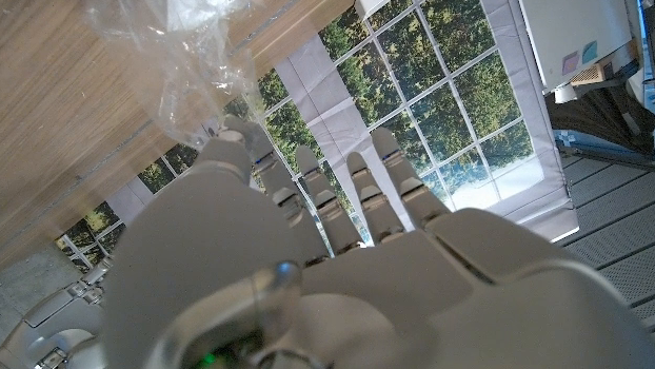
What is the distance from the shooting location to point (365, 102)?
698 mm

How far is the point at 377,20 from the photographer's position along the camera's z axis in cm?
65.0

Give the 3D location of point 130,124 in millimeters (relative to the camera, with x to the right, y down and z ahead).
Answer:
(-356, -98, 416)

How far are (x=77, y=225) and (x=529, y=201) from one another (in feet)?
5.015

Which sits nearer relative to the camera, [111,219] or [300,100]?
[300,100]

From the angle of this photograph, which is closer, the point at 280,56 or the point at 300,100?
the point at 280,56

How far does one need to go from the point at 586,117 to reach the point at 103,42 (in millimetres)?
2369

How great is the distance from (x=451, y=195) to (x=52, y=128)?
0.876 metres

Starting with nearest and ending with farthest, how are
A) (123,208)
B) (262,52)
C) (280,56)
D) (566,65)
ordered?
(262,52)
(280,56)
(123,208)
(566,65)

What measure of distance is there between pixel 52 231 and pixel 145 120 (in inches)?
23.95

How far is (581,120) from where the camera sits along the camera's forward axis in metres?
1.624

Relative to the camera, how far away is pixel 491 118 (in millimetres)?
688

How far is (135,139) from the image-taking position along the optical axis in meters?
0.491

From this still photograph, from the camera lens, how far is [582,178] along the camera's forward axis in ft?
5.648

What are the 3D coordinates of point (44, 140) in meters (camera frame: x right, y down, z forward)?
(-0.370, -0.052, 0.300)

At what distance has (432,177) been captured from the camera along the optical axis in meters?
0.739

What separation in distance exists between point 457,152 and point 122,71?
77.5 cm

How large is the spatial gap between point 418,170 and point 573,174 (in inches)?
72.96

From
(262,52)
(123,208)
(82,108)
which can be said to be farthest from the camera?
(123,208)

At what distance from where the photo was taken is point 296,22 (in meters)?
0.494

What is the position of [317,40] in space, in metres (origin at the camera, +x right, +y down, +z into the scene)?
(-0.029, -0.369, 0.663)

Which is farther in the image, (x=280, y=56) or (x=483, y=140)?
(x=483, y=140)

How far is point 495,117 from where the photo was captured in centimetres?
68.7
